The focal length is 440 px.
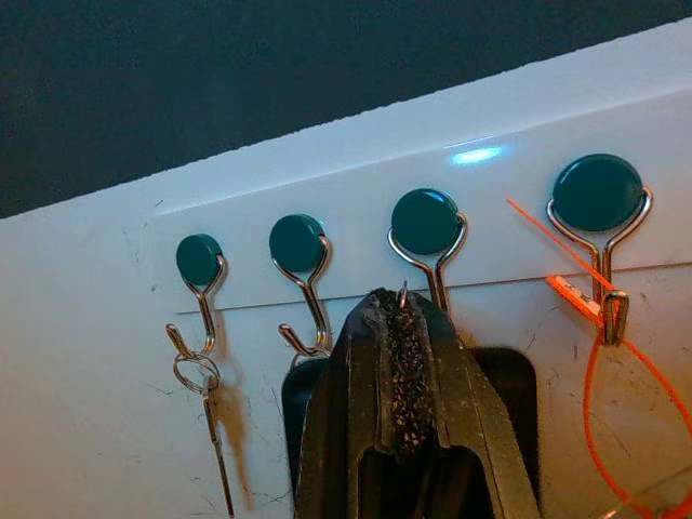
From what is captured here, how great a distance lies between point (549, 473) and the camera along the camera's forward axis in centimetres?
12.3

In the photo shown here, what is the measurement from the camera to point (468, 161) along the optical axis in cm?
11.5

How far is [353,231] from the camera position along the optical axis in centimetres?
13.3

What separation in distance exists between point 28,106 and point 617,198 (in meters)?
0.235

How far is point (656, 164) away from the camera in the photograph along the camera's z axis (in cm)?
9.8

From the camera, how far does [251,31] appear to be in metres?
0.141

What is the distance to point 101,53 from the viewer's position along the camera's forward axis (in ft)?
0.562

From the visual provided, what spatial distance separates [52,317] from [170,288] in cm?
9.3

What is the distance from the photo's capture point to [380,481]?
0.219 feet

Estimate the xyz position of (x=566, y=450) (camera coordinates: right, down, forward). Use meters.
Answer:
(0.060, 0.054, 0.120)

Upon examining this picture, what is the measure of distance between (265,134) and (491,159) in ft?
0.242

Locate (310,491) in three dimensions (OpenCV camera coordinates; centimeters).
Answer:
(-0.5, 3.4, 6.2)

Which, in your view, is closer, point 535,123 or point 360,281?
point 535,123

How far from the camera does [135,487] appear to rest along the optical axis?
217mm

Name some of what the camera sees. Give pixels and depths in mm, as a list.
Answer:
- orange tag [589,308]: 101 mm

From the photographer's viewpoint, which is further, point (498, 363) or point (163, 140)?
point (163, 140)
